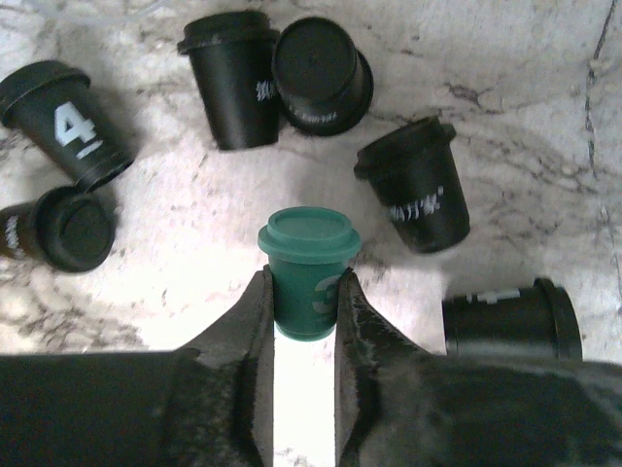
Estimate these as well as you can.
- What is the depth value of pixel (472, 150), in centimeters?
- 14.8 centimeters or so.
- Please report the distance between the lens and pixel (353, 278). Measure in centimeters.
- Around 13.1 centimeters.
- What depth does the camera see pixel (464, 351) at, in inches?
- Somewhere near 5.5 inches.
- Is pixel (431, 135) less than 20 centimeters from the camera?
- yes
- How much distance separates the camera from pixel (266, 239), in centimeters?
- Somewhere near 12.9 centimeters.
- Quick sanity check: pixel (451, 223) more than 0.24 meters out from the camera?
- no
